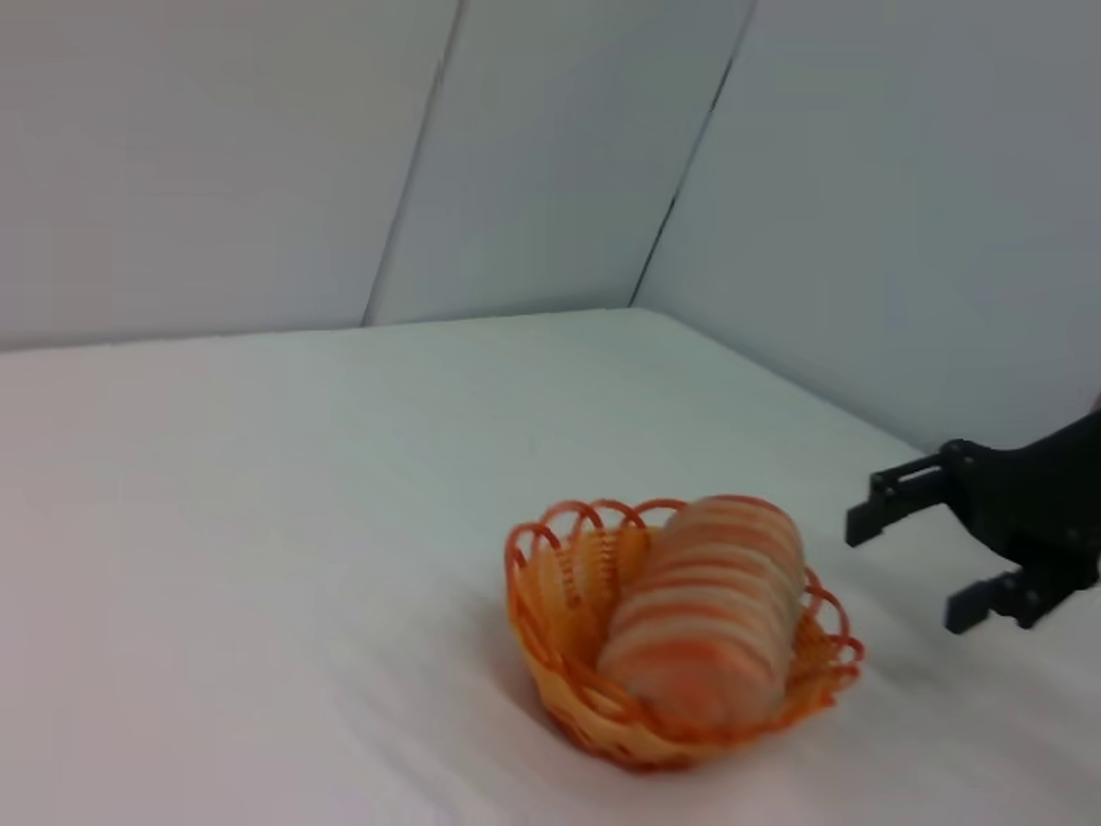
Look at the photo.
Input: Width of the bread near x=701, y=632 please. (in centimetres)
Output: Close to 6.2 cm.
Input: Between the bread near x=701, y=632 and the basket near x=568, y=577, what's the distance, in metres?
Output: Somewhere around 0.069 m.
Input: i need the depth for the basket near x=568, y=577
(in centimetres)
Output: It's about 41.0 cm away.
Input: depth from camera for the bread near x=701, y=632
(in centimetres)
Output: About 35.7 cm from the camera.
